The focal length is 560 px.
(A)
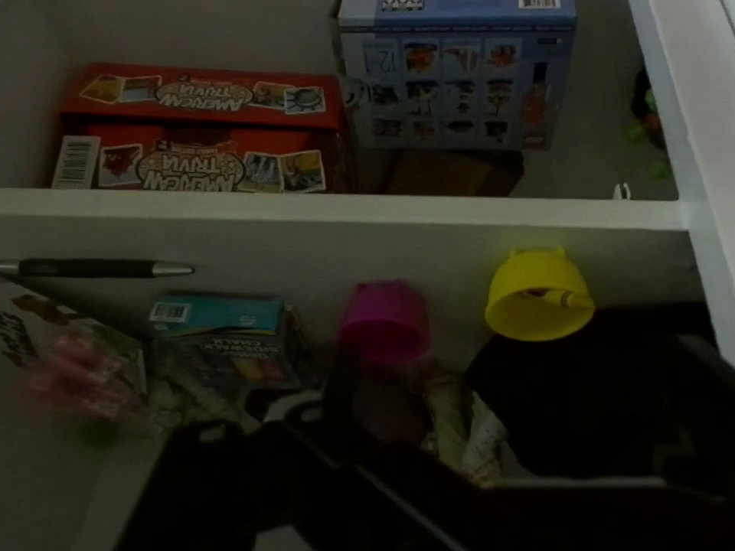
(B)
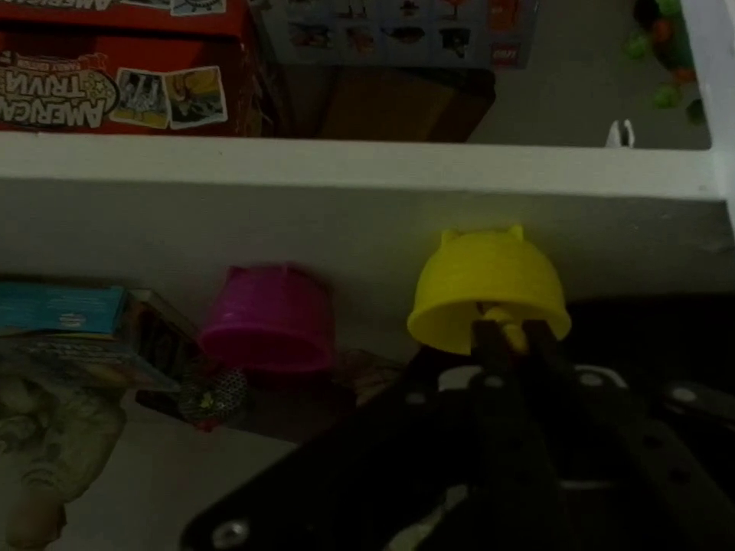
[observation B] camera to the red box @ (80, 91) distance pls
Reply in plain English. Depth: 40.8 cm.
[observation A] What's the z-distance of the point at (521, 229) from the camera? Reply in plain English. It's 30.6 cm away.
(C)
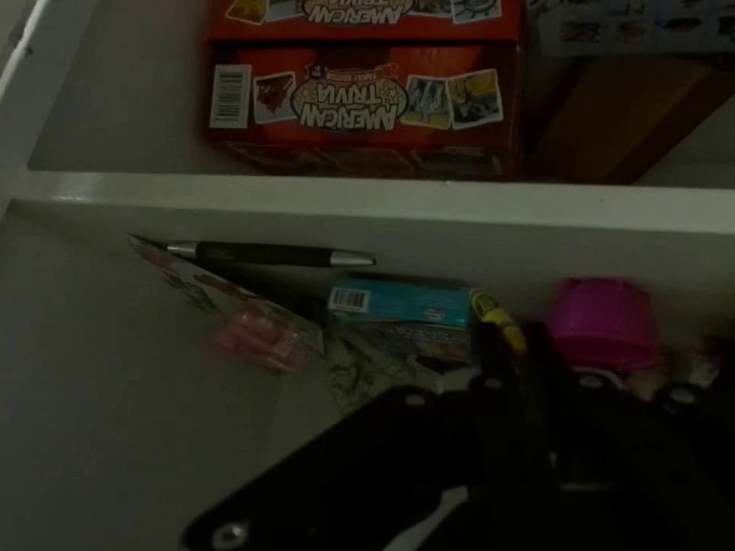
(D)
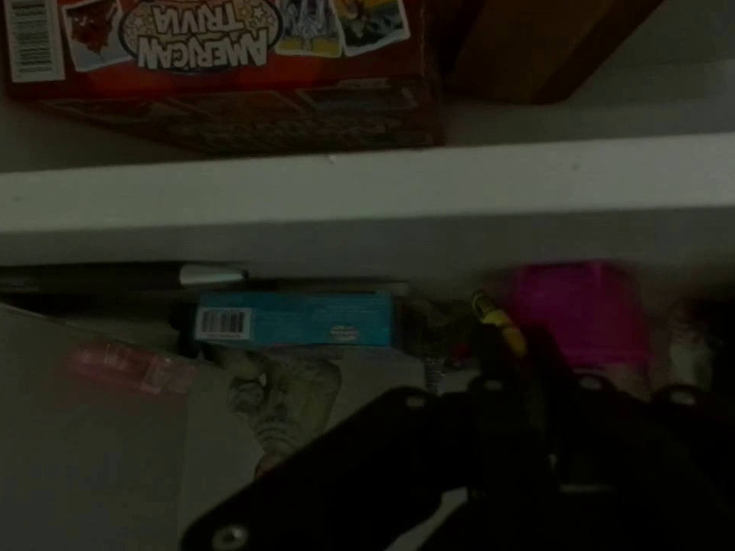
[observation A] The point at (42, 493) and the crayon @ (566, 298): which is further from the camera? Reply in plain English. The point at (42, 493) sits farther back.
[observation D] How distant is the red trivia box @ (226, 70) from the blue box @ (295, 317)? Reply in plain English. approx 19.0 cm
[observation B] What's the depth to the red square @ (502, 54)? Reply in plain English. 40.6 cm from the camera.
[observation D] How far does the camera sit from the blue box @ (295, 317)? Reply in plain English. About 23.8 cm from the camera.
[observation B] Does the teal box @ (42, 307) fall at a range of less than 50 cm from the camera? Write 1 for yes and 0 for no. 1
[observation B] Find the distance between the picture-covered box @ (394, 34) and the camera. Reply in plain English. Roughly 40.1 cm from the viewpoint.
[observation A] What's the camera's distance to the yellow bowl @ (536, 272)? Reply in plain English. 29.5 cm, roughly.
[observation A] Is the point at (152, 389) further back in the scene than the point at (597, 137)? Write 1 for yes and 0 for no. 0
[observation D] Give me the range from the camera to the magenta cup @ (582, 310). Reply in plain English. It's roughly 19.3 cm from the lens.
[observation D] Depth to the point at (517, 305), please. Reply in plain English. Its depth is about 20.9 cm.
